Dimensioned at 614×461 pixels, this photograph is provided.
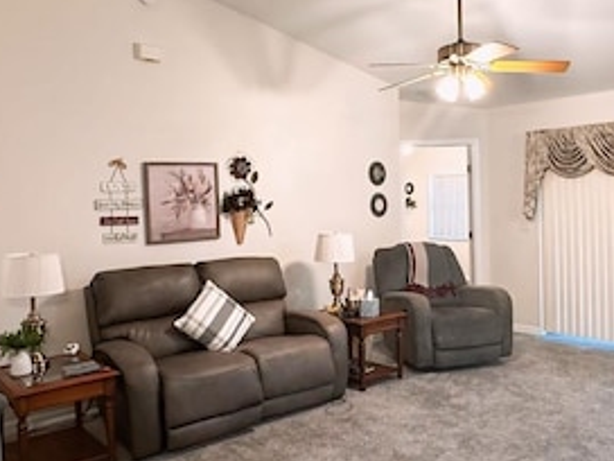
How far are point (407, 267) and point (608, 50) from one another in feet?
7.79

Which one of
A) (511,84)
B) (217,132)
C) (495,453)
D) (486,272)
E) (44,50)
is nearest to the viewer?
(495,453)

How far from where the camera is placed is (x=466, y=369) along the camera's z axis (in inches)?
188

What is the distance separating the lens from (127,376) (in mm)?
3262

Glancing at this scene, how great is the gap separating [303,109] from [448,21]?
1444 millimetres

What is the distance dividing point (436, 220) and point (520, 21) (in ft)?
13.9

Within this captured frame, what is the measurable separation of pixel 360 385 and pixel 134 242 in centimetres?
194

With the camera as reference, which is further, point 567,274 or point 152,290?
point 567,274

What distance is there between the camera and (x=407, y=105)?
20.1 feet

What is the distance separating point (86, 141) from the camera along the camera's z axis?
4.01 metres

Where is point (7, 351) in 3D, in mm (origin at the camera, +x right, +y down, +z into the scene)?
(-1627, 653, 3307)

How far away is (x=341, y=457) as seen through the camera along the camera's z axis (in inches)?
128

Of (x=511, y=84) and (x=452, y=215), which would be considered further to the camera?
(x=452, y=215)

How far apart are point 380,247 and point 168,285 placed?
2.36 metres

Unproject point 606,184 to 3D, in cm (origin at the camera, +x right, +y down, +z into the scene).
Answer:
(278, -44, 534)

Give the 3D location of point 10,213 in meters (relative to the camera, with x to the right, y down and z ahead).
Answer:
(-1.84, -0.11, 3.73)

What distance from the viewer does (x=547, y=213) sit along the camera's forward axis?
5.83m

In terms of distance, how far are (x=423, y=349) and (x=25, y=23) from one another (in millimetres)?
3660

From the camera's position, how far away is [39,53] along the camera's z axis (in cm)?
381

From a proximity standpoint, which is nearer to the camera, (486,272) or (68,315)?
(68,315)

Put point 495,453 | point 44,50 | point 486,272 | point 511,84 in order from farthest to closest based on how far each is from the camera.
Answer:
1. point 486,272
2. point 511,84
3. point 44,50
4. point 495,453

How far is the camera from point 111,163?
13.5ft

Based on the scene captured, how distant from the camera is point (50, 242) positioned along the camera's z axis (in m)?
3.89
